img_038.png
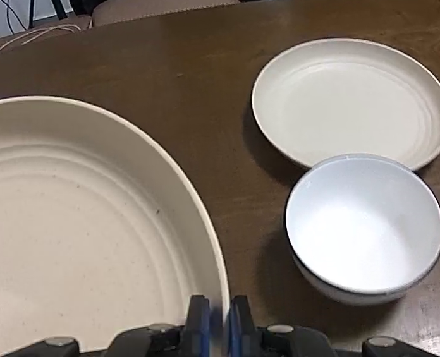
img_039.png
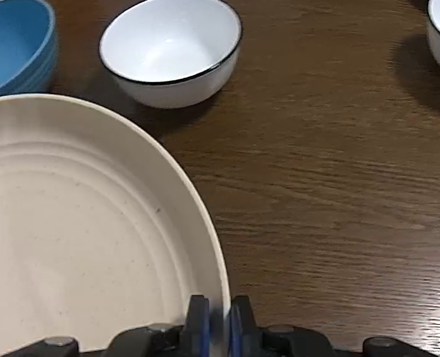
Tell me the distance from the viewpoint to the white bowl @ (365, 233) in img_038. The camera is 34.2 centimeters from the white bowl @ (365, 233) in img_038.
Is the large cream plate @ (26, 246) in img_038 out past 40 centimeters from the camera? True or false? False
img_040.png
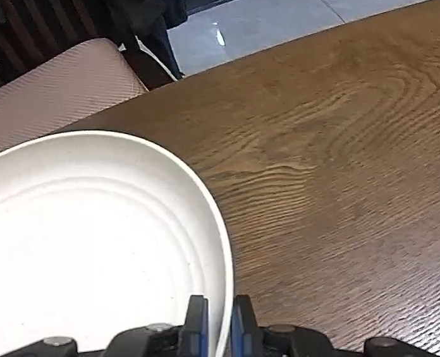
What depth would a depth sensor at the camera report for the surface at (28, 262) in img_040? Somewhere near 19.3 centimeters.
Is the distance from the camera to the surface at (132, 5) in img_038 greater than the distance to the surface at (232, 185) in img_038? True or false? True
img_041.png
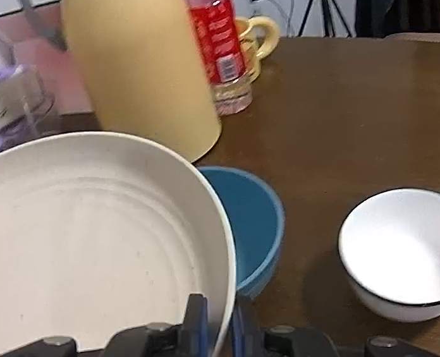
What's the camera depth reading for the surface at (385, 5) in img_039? Close to 44.9 centimeters.
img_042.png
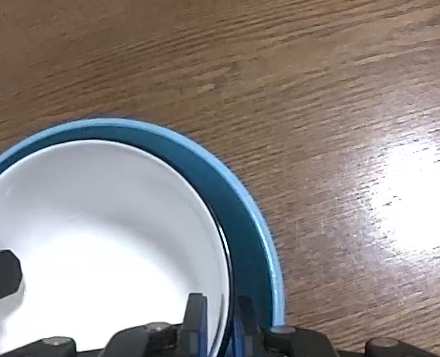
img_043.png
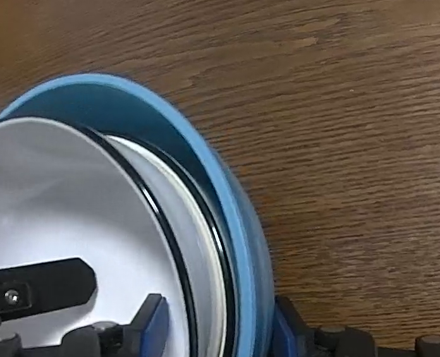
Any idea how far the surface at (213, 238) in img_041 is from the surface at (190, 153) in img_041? The distance is about 37.7 centimeters.
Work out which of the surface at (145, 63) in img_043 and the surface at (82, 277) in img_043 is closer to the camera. The surface at (82, 277) in img_043 is closer to the camera.
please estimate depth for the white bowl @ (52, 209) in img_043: 15.7 centimeters.
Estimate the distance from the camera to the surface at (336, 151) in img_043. Close to 19.0 centimeters.
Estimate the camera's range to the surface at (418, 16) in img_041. It's roughly 119.2 centimeters from the lens.
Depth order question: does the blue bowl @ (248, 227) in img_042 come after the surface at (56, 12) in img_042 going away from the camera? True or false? False
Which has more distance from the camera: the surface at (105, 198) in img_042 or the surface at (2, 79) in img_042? The surface at (2, 79) in img_042, it's more distant.
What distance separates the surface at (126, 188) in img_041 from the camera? Maybe 20.0 centimeters.
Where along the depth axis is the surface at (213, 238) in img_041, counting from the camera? I'd estimate 16.2 centimeters.
